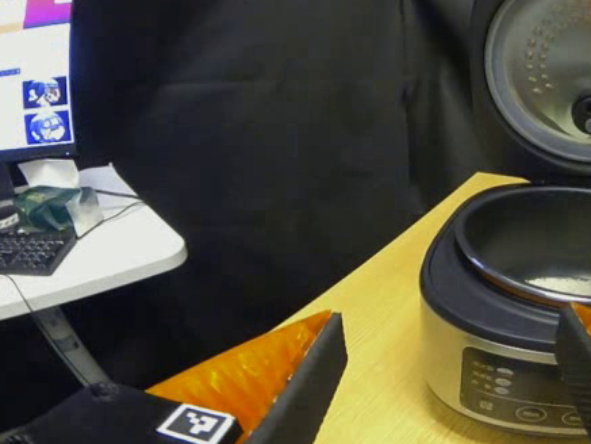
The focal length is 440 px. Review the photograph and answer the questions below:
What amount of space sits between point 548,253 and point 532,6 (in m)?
0.26

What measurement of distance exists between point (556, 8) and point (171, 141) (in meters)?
0.75

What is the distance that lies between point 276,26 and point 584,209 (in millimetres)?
715

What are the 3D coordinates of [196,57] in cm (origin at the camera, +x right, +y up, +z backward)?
(-21.6, 34.4, -78.4)

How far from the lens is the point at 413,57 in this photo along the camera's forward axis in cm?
89.3

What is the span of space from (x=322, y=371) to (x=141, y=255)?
457mm

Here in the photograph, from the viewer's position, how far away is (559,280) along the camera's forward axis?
334 millimetres

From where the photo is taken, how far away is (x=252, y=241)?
1009 millimetres

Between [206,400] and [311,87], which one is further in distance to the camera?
[311,87]

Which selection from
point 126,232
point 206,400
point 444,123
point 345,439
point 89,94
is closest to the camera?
point 206,400

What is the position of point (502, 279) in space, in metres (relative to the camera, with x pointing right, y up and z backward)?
(0.122, -0.044, -0.240)

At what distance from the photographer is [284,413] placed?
0.324 feet

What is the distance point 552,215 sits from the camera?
0.33 meters

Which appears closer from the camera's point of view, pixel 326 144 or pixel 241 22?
pixel 241 22

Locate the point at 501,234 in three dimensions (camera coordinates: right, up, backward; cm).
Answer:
(16.9, -1.6, -33.0)

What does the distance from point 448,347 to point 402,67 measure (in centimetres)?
86.3

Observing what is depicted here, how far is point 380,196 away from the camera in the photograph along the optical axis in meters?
1.05

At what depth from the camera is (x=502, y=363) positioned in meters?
0.22

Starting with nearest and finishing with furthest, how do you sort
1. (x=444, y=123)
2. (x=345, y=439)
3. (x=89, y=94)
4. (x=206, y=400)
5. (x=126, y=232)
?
(x=206, y=400)
(x=345, y=439)
(x=126, y=232)
(x=89, y=94)
(x=444, y=123)

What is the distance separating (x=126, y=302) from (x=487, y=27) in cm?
94.9

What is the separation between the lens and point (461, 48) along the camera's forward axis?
78.8 cm

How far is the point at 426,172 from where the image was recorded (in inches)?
38.92

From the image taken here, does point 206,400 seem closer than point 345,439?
Yes
